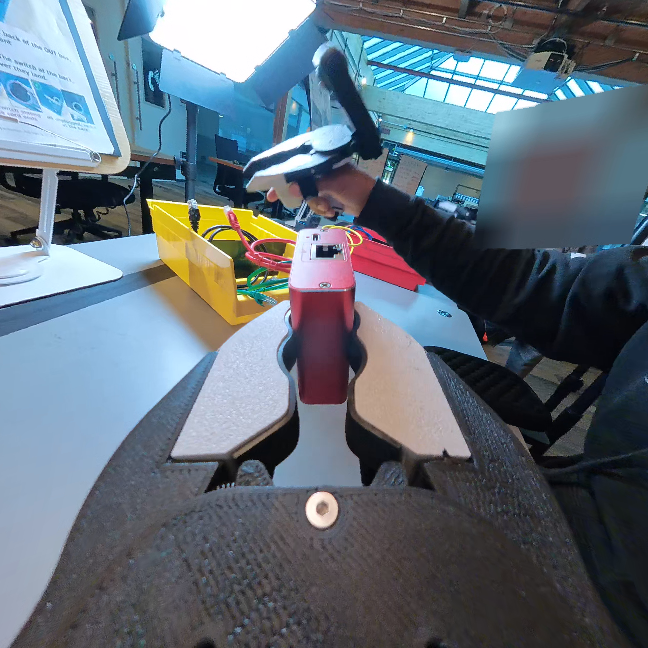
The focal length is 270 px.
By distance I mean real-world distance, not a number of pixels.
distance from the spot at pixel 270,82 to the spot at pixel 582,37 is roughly 515.4 centimetres
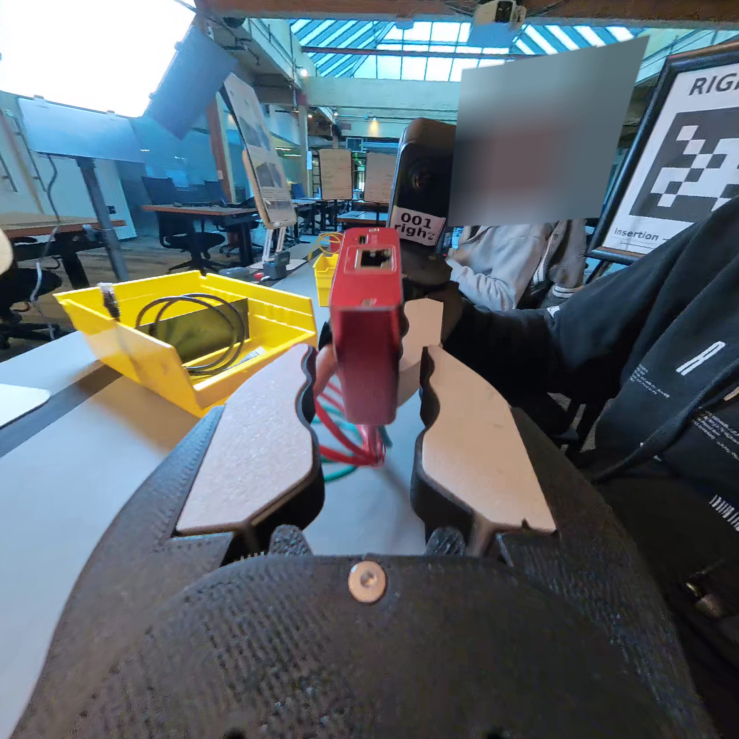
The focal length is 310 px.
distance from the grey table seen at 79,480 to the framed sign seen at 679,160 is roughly 93.0 centimetres
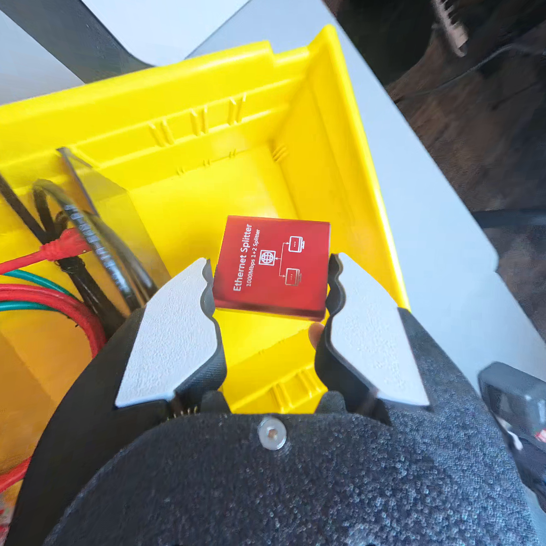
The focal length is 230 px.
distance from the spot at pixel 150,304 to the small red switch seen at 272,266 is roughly 6.3 centimetres
